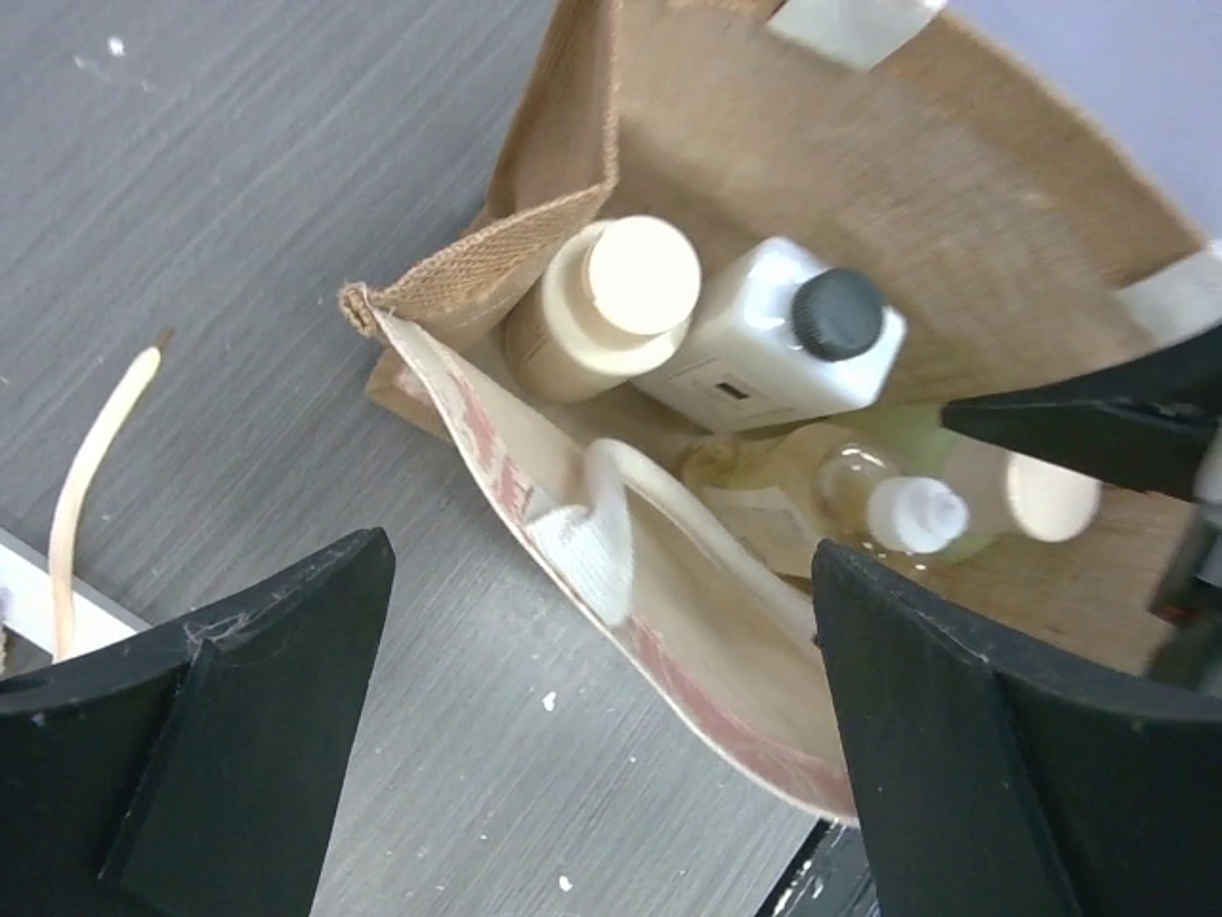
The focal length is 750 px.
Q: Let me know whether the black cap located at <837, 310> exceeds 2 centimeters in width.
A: yes
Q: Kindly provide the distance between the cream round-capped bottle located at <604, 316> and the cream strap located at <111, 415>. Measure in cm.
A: 26.9 centimeters
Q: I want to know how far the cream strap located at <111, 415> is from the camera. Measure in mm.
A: 377 millimeters
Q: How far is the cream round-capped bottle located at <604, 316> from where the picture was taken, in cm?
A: 29.0 centimeters
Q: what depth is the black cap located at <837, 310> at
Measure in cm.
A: 28.7 centimeters
